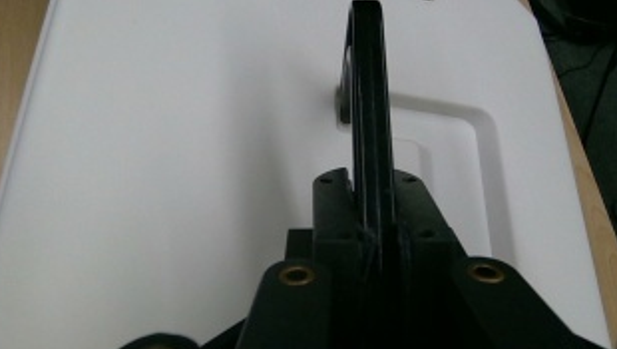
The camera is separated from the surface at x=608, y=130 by 136.4 cm.
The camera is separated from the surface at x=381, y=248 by 8.3 cm.
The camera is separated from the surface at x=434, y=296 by 7.5 cm.
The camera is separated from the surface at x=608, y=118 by 138.1 cm.
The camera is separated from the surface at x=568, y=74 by 139.4 cm.
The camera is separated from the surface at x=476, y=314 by 6.0 cm.
